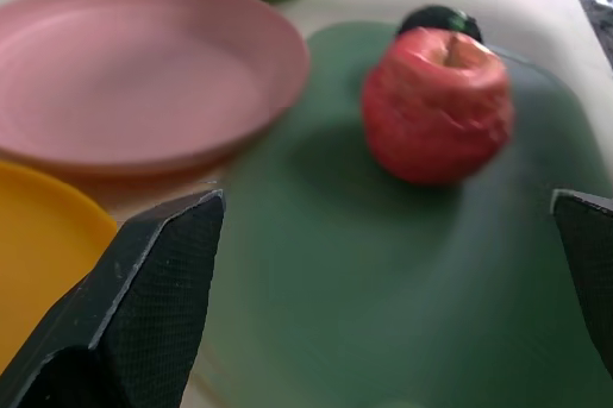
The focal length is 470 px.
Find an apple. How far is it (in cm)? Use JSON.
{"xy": [436, 101], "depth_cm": 20.4}
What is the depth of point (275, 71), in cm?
29.3
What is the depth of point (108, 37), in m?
0.30
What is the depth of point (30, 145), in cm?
22.0
